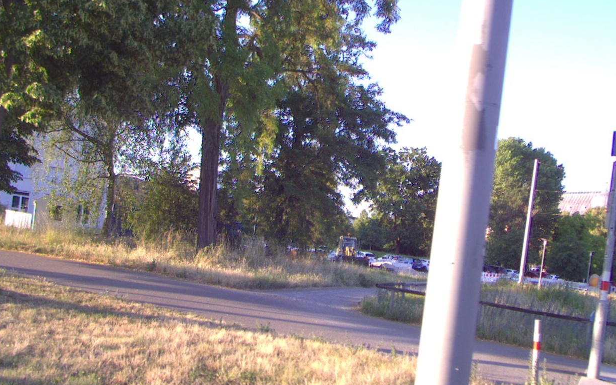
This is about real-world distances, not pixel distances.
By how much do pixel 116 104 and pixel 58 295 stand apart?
12.7 ft

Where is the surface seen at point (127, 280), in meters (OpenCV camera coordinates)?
(-4.43, 2.08, 11.99)

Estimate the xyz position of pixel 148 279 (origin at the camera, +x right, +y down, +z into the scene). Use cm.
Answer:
(-412, 217, 1259)

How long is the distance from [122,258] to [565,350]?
39.7 feet

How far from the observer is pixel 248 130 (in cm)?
1167

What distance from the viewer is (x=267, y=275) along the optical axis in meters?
15.4

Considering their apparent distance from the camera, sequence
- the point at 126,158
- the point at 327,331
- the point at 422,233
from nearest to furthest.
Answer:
1. the point at 327,331
2. the point at 126,158
3. the point at 422,233

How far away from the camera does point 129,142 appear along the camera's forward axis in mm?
23645

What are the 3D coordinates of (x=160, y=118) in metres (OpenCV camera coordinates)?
(-2.29, -1.08, 7.85)

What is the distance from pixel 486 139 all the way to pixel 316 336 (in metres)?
6.16

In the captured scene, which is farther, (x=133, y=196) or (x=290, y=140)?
(x=133, y=196)

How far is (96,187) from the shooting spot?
26.1m

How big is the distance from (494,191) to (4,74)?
21.6ft

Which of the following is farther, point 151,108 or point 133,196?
point 133,196

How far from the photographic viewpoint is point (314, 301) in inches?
515

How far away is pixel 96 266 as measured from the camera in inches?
563

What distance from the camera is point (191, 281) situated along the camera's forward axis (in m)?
13.3

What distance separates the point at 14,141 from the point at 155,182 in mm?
6132

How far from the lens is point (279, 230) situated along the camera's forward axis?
2551 cm

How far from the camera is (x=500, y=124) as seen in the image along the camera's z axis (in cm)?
301

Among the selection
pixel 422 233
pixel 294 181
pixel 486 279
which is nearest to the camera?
pixel 486 279

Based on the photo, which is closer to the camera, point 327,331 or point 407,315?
point 327,331

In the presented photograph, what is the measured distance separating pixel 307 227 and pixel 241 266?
9.67 meters
